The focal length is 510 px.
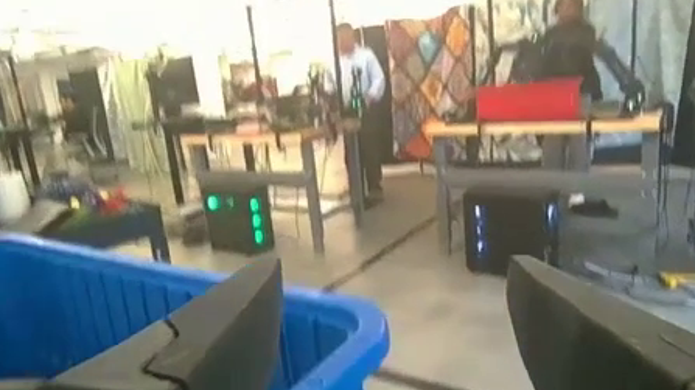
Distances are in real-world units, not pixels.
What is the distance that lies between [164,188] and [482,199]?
298.4 centimetres

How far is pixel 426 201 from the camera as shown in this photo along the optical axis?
4.678 metres

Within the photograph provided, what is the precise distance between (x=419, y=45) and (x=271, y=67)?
199.6cm

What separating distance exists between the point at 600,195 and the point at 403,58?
359.6 centimetres

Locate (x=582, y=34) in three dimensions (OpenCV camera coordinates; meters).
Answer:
(1.451, -0.990, 3.066)

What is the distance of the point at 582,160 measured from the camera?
2974mm

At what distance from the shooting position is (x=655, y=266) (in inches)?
105.83

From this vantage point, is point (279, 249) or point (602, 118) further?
point (279, 249)

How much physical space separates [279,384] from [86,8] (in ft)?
17.538

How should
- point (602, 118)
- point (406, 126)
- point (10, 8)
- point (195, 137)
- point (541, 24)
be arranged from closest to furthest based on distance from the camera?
1. point (602, 118)
2. point (541, 24)
3. point (195, 137)
4. point (10, 8)
5. point (406, 126)

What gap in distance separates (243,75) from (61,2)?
6.370 feet

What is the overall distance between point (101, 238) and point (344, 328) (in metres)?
1.565

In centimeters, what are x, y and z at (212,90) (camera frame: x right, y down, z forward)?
(-118.5, -91.4, 443.1)

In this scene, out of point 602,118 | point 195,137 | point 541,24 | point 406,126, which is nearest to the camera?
point 602,118

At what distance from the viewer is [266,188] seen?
371.6 cm

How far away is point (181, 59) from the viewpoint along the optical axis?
4.413 meters

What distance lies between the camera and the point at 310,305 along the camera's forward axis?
34.8 cm

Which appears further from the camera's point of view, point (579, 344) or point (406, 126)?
point (406, 126)

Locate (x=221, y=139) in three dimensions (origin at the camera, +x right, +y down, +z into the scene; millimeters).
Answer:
(-963, -429, 3866)

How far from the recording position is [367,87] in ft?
14.695

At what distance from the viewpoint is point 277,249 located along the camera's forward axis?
12.538 ft

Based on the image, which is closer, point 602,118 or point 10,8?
point 602,118

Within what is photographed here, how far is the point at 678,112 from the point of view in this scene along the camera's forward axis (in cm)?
269.9
